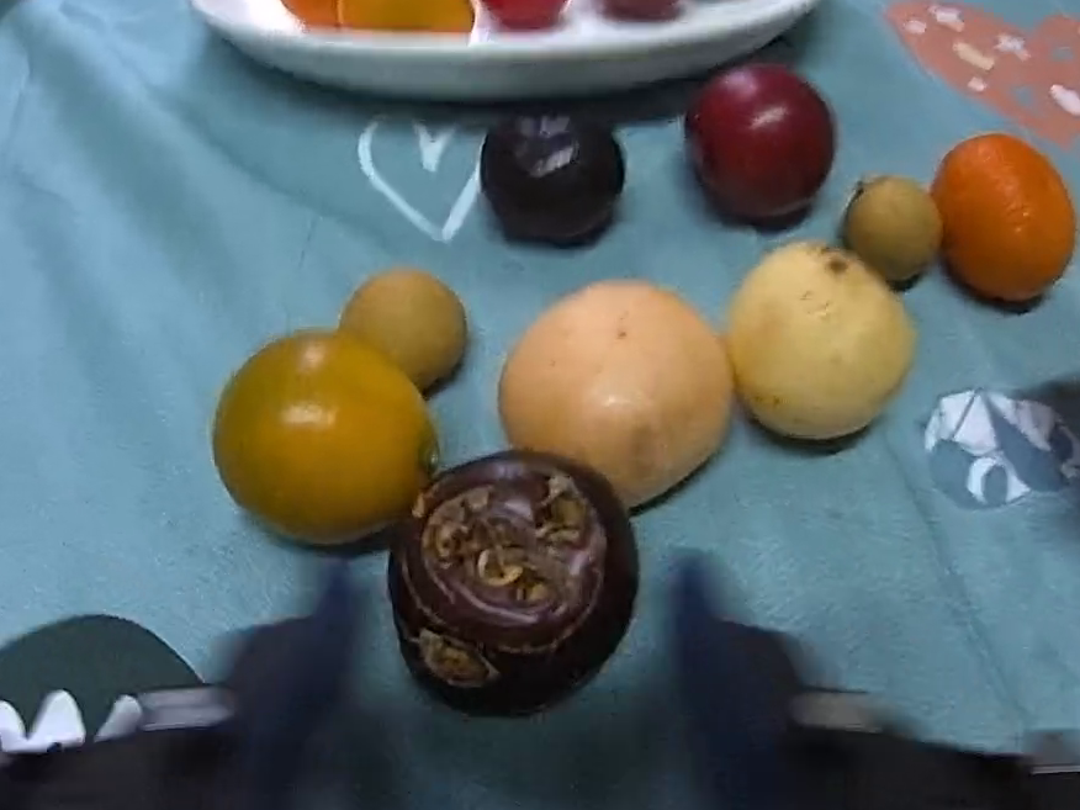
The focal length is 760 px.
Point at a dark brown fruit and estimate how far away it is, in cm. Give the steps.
Location: (513, 581)
Endpoints: (390, 610), (637, 555)
Span in the image = sqrt((637 - 390)^2 + (610 - 555)^2) = 253 px
True span: about 3.9 cm
Depth = focal length * true span / span in the image = 760 * 3.9 / 253 = 11.7 cm
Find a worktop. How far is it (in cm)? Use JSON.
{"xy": [16, 278], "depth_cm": 18.6}
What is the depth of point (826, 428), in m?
0.138
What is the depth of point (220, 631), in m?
0.128
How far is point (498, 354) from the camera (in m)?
0.166
